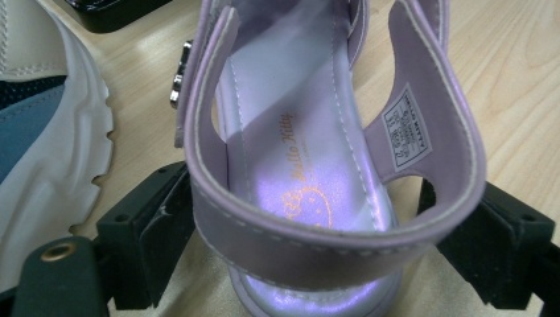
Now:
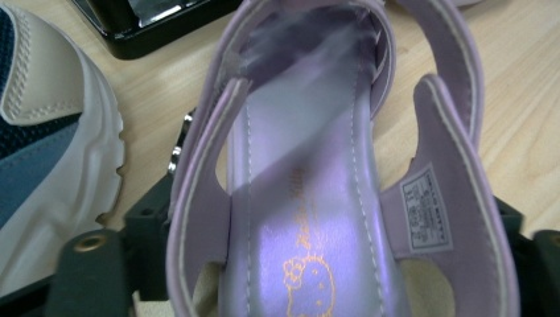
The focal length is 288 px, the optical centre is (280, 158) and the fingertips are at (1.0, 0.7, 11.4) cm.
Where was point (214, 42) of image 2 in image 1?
[191, 12]
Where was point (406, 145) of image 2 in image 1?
[383, 94]
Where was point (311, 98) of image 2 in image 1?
[292, 54]
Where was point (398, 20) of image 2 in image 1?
out of view
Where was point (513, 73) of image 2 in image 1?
[473, 26]
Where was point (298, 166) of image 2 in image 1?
[286, 113]
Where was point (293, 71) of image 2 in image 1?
[273, 31]
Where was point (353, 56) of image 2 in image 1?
[328, 14]
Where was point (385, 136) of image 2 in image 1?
[363, 87]
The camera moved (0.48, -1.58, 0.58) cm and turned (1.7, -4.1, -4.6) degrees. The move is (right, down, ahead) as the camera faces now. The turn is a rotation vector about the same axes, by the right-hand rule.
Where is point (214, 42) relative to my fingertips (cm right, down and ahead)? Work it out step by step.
Same point in image 1: (191, 12)
Lens distortion: small
Without the rotation = (191, 12) rotated by (-1.7, 4.1, 4.6) degrees = (225, 19)
Disparity in y = 19 - 42 = -23 px
Pixels from centre = 19 - 158 = -139 px
Depth = (focal length * move down - pixels from centre * move ahead) / disparity = (288 * (-1.58) - (-139) * 0.58) / (-23) = (-455.04 - (-80.62)) / (-23) = -374.42 / (-23) = 16.3 cm
Right of the camera = (x - centre x) * depth / focal length = (214 - 280) * 16.3 / 288 = -3.7 cm
Down from the camera = (y - centre y) * depth / focal length = (42 - 158) * 16.3 / 288 = -6.6 cm
Offset = (right, down, depth) - fingertips = (-3.7, -6.6, 16.3) - (1.0, 0.7, 11.4) = (-4.7, -7.3, 4.9) cm
If I closed now, would that point be between the fingertips? no
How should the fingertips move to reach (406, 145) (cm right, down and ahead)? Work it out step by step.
Same point in image 1: (383, 94)
Lens distortion: small
Without the rotation = (383, 94) rotated by (-1.7, 4.1, 4.6) degrees = (411, 111)
Disparity in y = 111 - 145 = -34 px
Pixels from centre = 111 - 158 = -47 px
Depth = (focal length * move down - pixels from centre * move ahead) / disparity = (288 * (-1.58) - (-47) * 0.58) / (-34) = (-455.04 - (-27.26)) / (-34) = -427.78 / (-34) = 12.6 cm
Right of the camera = (x - centre x) * depth / focal length = (406 - 280) * 12.6 / 288 = 5.5 cm
Down from the camera = (y - centre y) * depth / focal length = (145 - 158) * 12.6 / 288 = -0.6 cm
Offset = (right, down, depth) - fingertips = (5.5, -0.6, 12.6) - (1.0, 0.7, 11.4) = (4.5, -1.3, 1.2) cm
If I closed now, would that point be between the fingertips? no
